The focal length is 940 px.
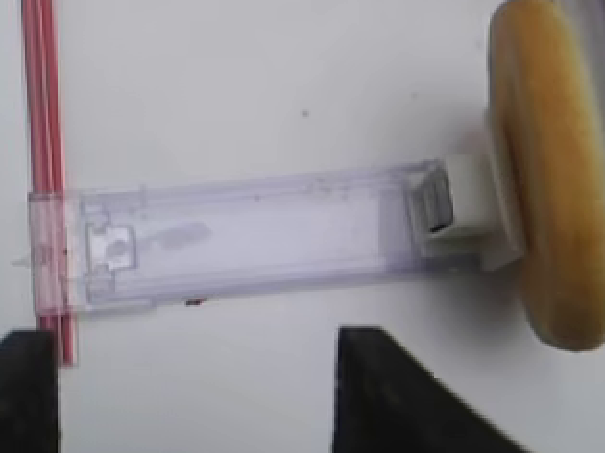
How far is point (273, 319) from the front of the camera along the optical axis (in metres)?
0.297

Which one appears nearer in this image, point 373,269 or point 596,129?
point 596,129

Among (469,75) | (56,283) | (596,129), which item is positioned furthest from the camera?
(469,75)

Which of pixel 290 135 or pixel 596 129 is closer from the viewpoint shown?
pixel 596 129

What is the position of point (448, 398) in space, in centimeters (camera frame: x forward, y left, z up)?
(10.0, -1.5, -1.7)

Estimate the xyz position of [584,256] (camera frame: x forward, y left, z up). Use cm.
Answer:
(21.4, -6.1, -0.6)

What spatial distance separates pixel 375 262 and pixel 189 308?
0.061 m

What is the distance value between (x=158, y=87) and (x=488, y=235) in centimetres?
11.4

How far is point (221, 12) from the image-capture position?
0.311 metres

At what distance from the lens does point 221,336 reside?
0.294 m

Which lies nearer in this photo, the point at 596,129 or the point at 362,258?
the point at 596,129

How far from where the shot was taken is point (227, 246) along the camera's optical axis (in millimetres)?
299

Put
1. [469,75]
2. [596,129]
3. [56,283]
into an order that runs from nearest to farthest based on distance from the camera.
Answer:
1. [596,129]
2. [56,283]
3. [469,75]

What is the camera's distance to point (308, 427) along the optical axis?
292 mm

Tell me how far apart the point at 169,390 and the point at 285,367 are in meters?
0.036

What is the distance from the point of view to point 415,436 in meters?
0.091

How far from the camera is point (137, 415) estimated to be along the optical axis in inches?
11.31

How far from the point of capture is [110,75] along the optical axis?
0.996ft

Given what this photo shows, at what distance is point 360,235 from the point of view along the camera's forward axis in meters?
0.304

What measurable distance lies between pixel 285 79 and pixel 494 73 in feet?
0.269

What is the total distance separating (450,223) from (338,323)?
5.2cm

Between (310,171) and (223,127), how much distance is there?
0.032 m

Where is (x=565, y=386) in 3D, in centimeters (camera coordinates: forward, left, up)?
(30.4, -7.9, -4.9)
